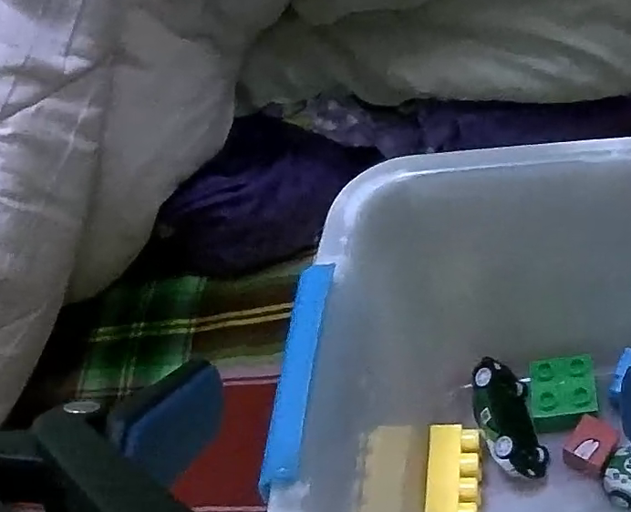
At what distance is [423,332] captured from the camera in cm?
29.3

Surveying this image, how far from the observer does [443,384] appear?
1.044 ft

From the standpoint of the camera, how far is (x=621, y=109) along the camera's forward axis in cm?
38.3

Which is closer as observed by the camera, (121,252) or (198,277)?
(121,252)

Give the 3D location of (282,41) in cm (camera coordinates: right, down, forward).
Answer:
(-2.3, -13.3, 40.7)

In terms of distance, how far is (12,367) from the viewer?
34.7cm

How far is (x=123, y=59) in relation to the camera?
1.091ft

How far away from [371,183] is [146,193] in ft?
0.550

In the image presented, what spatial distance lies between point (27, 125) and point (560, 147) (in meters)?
0.234

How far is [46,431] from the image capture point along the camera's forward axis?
0.308ft

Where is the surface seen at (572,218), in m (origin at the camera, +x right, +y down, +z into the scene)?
(0.099, -0.014, 0.249)

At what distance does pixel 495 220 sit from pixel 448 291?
44 millimetres

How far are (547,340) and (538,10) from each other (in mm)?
175

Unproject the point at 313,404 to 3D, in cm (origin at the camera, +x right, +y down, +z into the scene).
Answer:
(-0.1, 4.4, 19.9)

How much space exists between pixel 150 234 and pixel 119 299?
0.077 meters

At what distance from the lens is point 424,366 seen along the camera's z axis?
30.1 cm

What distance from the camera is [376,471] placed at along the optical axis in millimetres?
239

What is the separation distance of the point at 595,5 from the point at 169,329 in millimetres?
326

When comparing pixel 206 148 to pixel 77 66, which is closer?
pixel 77 66

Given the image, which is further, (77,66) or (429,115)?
(429,115)

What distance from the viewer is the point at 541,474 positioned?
0.943ft

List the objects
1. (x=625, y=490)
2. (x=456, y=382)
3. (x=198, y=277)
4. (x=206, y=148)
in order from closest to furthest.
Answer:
(x=625, y=490)
(x=456, y=382)
(x=206, y=148)
(x=198, y=277)

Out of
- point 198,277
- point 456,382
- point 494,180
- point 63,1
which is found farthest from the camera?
point 198,277
